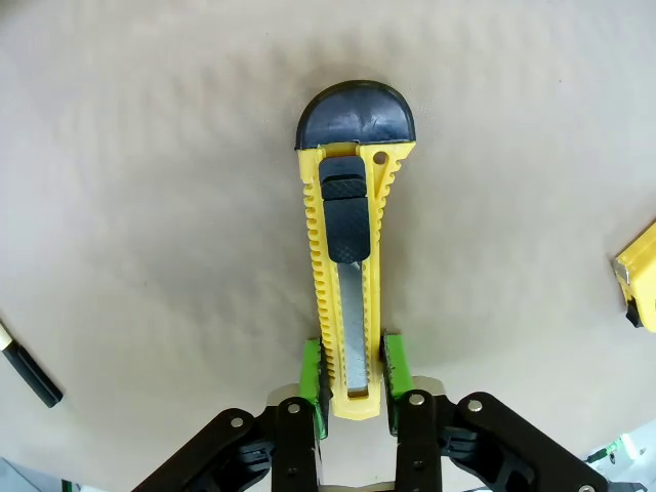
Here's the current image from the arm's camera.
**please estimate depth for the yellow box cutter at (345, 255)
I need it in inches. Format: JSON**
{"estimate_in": 4.8}

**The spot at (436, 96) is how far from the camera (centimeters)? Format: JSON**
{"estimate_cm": 11.4}

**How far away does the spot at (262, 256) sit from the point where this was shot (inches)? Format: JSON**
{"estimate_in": 5.5}

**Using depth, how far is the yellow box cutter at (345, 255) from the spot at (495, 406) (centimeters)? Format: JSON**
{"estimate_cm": 6.9}

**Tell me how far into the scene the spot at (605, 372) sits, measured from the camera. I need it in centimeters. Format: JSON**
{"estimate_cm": 16.5}

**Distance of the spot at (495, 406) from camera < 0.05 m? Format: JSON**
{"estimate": false}

